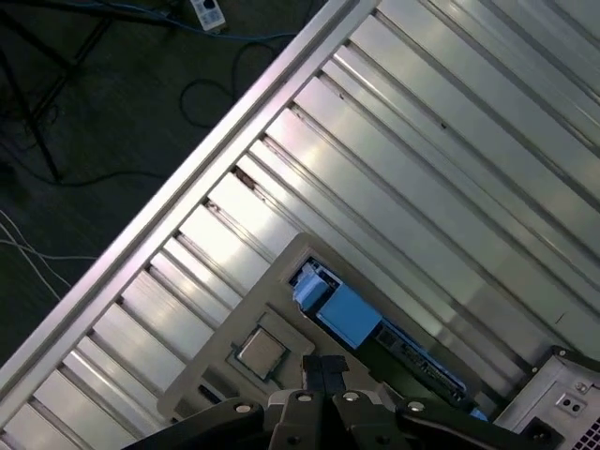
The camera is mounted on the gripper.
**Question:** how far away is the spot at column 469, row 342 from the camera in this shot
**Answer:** 343 mm

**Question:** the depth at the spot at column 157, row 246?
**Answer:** 342 mm

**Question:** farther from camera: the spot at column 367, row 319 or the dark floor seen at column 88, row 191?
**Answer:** the dark floor seen at column 88, row 191

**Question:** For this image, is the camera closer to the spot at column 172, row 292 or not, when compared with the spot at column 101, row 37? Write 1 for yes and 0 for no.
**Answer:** 1

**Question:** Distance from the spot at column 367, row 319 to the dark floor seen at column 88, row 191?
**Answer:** 1215 mm

